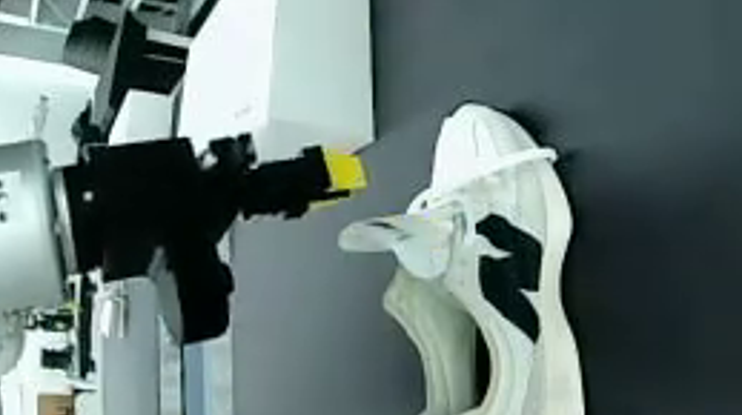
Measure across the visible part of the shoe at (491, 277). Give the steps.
Real span ≈ 14.2 cm
Opposite edges: (391, 314), (566, 250)
Apparent span = sqrt((566 - 391)^2 + (314 - 250)^2) = 186 px
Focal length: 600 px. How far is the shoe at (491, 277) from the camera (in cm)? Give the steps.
Depth = focal length * real span / apparent span = 600 * 14.2 / 186 = 45.8 cm
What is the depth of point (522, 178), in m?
0.457
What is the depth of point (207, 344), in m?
1.134
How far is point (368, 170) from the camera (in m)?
0.713
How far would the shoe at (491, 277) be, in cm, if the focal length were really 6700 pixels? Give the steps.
Depth = focal length * real span / apparent span = 6700 * 14.2 / 186 = 511.5 cm
